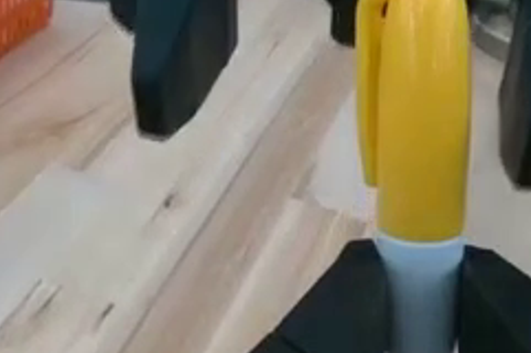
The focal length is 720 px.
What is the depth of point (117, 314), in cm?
32.1
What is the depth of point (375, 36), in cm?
9.5
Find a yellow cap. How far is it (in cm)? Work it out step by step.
Position in the image: (413, 23)
Edge pixels: (358, 91), (468, 91)
Apparent size = 468 - 358 = 110 px
Actual size ~ 1.5 cm
Distance = focal length * actual size / apparent size = 720 * 1.5 / 110 = 9.8 cm
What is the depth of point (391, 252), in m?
0.098
